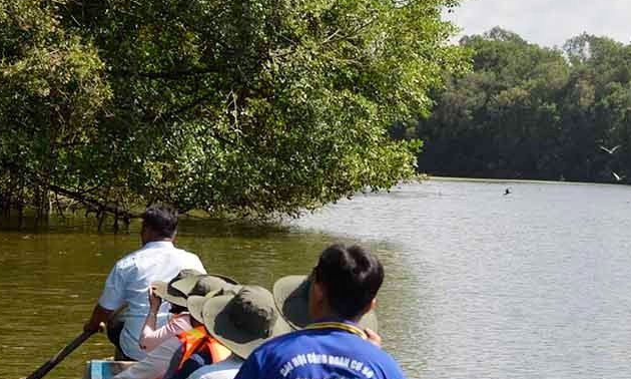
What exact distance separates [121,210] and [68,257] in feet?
25.7

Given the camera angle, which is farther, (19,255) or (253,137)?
(253,137)

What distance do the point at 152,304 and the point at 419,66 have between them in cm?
2681

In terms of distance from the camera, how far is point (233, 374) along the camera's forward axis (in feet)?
26.5

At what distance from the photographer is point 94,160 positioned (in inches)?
1311

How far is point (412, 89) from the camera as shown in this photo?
37.1m

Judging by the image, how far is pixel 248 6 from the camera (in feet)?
108

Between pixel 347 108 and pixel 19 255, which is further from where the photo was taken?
pixel 347 108

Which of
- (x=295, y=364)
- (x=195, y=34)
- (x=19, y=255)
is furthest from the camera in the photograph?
(x=195, y=34)

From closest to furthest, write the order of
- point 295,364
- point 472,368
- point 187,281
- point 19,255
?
point 295,364 < point 187,281 < point 472,368 < point 19,255

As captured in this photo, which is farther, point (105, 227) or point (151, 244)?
point (105, 227)

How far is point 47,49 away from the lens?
31.0m

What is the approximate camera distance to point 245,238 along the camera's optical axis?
3591 cm

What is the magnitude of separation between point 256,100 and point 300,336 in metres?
29.4

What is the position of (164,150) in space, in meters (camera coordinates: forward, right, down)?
(33.99, -3.28, -0.84)

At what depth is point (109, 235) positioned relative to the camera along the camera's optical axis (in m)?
34.9

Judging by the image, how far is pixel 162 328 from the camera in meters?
11.1

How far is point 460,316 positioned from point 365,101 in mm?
13204

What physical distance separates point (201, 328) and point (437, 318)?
43.9 feet

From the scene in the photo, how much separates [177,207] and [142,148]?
9.74ft

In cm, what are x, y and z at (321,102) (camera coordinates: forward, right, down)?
(3397, 13, -191)

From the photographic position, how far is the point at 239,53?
33.7 m

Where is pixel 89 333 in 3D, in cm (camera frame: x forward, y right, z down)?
(1290, -187, 120)
